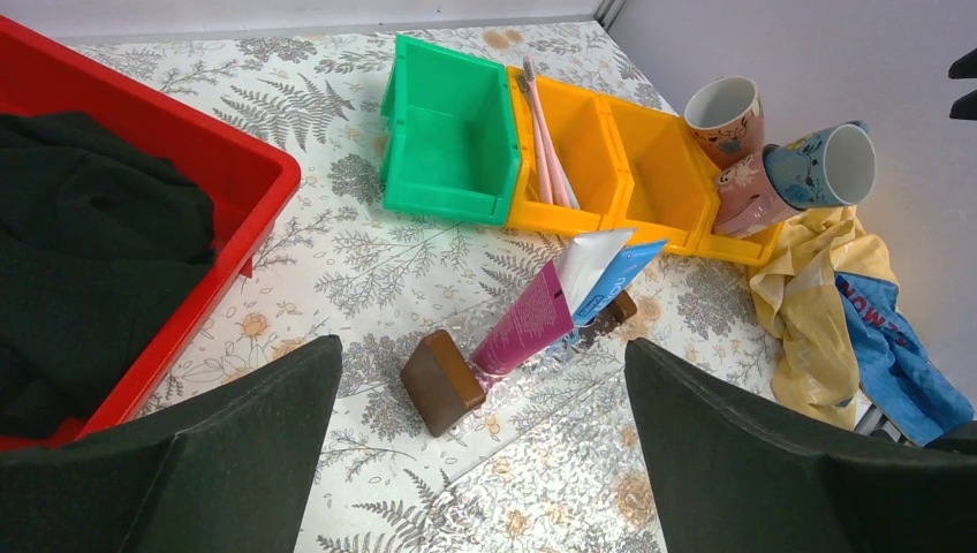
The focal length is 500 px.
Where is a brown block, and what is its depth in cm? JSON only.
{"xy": [439, 380], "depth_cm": 34.1}
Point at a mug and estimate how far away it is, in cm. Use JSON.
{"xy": [724, 110], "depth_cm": 60.1}
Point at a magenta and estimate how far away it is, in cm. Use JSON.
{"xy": [537, 322], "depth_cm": 30.9}
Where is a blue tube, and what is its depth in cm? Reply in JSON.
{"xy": [636, 256], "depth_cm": 34.9}
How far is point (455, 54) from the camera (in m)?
0.51
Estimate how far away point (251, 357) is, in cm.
36.5
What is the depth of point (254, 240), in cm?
32.9
